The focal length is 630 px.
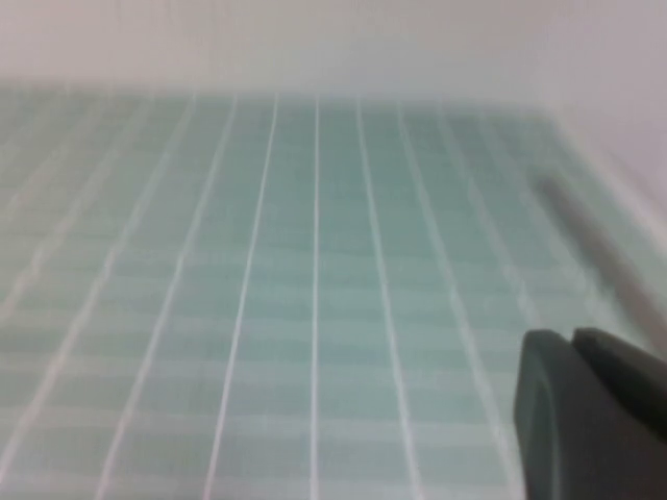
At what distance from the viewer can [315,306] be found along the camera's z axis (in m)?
0.437

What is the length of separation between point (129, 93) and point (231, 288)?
44.4cm

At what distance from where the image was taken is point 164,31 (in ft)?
2.492

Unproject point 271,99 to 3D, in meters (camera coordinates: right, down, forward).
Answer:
(-0.076, -0.208, 0.801)

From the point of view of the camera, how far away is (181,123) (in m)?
0.717

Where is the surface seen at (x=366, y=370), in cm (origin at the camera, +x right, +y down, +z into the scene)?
(2.1, 6.5, 38.3)

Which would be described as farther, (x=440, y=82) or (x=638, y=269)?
(x=440, y=82)

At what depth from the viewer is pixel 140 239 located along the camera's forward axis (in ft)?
1.643

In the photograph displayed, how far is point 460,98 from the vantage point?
0.807 m

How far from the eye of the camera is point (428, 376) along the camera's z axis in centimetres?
38.2

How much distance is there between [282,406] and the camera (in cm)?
35.3

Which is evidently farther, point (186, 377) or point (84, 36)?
point (84, 36)

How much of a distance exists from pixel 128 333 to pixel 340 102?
49.6 centimetres

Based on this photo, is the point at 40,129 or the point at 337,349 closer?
the point at 337,349

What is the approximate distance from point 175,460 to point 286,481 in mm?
57

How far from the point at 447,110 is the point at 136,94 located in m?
0.391

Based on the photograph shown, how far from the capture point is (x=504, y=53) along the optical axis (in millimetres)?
778

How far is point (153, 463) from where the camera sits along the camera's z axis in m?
0.316

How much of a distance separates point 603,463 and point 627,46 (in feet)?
2.677

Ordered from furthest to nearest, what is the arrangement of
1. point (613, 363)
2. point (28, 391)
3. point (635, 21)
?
1. point (635, 21)
2. point (28, 391)
3. point (613, 363)

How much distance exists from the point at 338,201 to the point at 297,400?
257mm

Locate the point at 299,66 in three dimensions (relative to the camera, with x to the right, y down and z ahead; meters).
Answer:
(-0.040, -0.245, 0.788)

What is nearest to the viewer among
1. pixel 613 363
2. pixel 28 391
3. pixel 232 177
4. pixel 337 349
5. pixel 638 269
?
pixel 613 363
